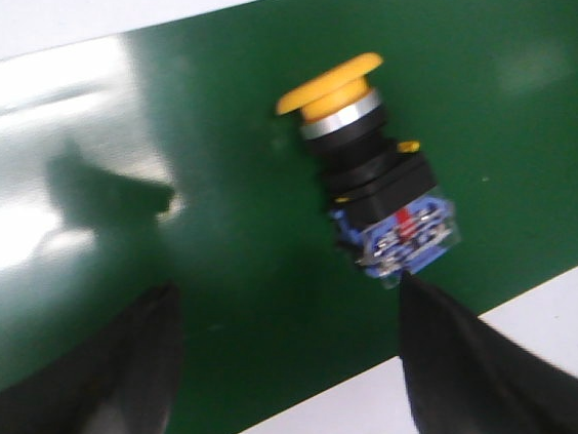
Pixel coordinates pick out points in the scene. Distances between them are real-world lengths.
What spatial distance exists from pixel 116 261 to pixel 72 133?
0.141ft

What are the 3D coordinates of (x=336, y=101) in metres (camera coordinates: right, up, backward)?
(0.015, 0.037, -0.159)

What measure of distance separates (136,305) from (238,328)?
0.250 feet

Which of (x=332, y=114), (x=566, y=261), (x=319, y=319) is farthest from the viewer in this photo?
(x=566, y=261)

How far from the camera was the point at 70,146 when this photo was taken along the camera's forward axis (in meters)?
0.160

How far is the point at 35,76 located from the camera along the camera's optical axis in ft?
0.508

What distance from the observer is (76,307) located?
6.46 inches

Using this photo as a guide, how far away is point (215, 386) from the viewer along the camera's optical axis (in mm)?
173

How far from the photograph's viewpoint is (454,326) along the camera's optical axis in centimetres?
9.4

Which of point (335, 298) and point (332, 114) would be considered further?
point (335, 298)

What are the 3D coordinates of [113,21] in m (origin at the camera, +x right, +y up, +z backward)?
(-0.062, 0.069, -0.178)

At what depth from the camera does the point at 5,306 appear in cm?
15.9

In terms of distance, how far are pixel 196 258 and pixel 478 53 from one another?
13.5 centimetres

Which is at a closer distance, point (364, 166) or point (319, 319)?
point (364, 166)

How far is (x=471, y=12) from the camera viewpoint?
19.7 centimetres

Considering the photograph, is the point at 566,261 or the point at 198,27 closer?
the point at 198,27

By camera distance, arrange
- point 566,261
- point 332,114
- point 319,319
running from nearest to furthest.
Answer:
point 332,114 → point 319,319 → point 566,261

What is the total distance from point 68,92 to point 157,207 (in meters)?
0.045

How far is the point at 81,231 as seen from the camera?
0.162m

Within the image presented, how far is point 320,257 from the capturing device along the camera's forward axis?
0.183 meters

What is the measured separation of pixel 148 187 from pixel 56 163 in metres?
0.028

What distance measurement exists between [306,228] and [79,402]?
11.7cm

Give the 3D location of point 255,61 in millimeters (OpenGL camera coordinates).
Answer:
(-12, 54, -173)
